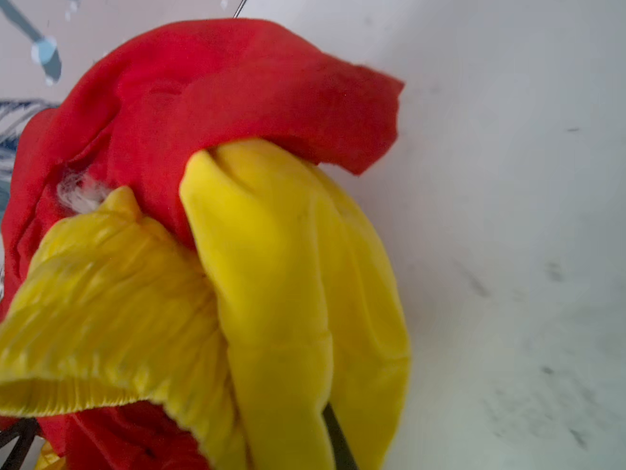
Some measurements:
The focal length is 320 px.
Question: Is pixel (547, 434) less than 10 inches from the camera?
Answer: Yes.

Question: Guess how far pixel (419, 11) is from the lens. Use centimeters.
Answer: 22.5

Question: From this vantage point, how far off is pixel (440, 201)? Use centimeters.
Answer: 19.0

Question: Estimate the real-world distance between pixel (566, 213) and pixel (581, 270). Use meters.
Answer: 0.024

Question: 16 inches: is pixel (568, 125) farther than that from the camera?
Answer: No.

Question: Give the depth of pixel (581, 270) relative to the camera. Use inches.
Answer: 5.9

